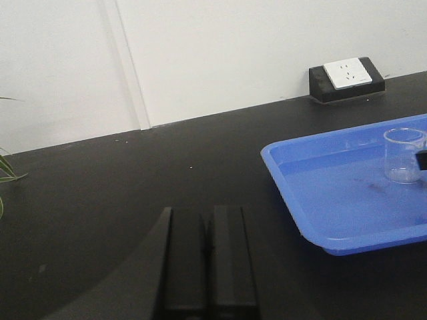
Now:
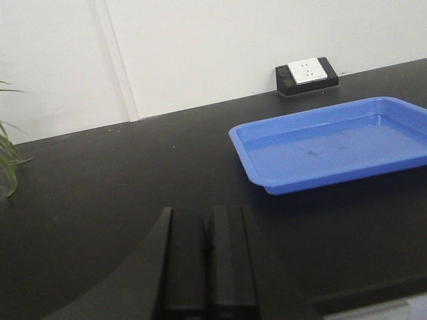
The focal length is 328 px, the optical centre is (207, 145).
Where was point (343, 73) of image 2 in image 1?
[389, 75]
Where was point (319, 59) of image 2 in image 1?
[361, 59]
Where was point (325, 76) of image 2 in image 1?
[370, 80]
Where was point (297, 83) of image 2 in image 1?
[336, 87]
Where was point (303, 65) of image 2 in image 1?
[343, 67]
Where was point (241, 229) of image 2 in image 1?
on the gripper
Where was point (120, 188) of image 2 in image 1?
[125, 225]
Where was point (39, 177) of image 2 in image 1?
[31, 200]
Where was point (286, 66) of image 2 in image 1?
[322, 67]
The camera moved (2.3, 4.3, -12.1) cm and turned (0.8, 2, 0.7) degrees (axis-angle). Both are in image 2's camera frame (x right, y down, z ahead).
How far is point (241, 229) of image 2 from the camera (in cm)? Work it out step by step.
Match in image 1: it moves with the camera, so can't triangulate
Estimated depth ≈ 9.9 cm
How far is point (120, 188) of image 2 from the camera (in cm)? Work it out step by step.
Match in image 1: (125, 225)
Lens distortion: small
With the camera's turn undone = (125, 225) rotated by (-0.8, -2, -0.7) degrees = (113, 232)
Parallax in y = 232 - 188 = 44 px
Pixels from centre = 232 - 145 = 87 px
Depth = (focal length · move down - pixels from centre · move ahead) / parallax = (328 · 4.3 - 87 · (-12.1)) / 44 = (1410.4 - (-1052.7)) / 44 = 2463.1 / 44 = 56.0 cm
